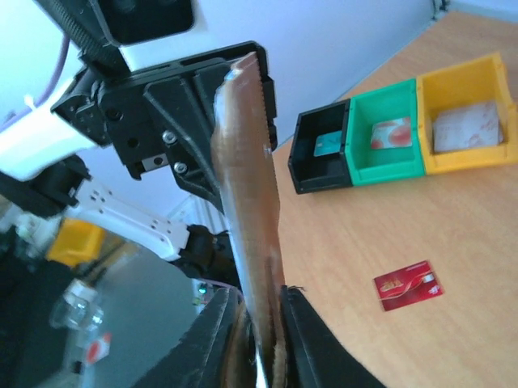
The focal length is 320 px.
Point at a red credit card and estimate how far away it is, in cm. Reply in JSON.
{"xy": [410, 284], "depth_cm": 45.8}
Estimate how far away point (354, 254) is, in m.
0.536
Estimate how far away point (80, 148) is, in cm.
33.6
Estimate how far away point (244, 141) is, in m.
0.076
